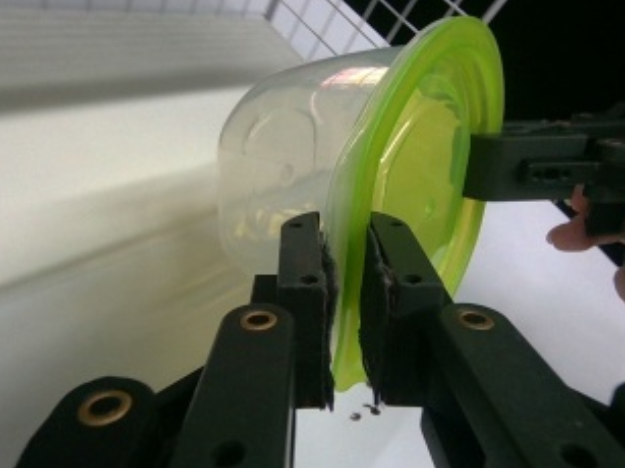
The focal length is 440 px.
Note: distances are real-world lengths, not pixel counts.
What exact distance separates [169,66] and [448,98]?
0.623 feet

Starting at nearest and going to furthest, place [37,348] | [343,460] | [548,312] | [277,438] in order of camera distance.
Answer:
[277,438] < [37,348] < [343,460] < [548,312]

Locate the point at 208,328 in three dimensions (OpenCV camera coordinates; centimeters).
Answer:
(-4.6, 4.2, 19.4)

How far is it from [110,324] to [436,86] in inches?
5.87

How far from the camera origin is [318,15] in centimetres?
43.5

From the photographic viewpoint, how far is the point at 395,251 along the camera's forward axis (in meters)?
0.088

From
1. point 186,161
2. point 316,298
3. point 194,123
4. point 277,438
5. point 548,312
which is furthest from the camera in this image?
point 548,312

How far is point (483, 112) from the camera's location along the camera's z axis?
160mm

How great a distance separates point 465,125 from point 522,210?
0.948ft

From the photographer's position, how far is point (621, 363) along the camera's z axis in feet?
1.109

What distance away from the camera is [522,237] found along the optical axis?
1.253 feet

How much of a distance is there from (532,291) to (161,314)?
0.902ft

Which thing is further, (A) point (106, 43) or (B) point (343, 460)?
(A) point (106, 43)

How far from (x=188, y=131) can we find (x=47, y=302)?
117 mm

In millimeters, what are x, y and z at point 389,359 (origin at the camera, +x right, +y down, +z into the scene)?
(14, 22, 78)

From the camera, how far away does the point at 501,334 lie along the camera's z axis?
6.7 cm

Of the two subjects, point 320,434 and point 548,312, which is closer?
point 320,434

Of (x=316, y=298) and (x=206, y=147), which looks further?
(x=206, y=147)

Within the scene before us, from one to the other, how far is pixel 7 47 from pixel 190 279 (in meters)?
0.149

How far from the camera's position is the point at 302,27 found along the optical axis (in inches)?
14.86

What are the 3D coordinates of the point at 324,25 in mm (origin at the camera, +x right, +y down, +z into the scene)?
(11, -202, 428)

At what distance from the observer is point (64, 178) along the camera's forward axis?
18.6 centimetres

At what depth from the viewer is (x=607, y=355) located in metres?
0.335
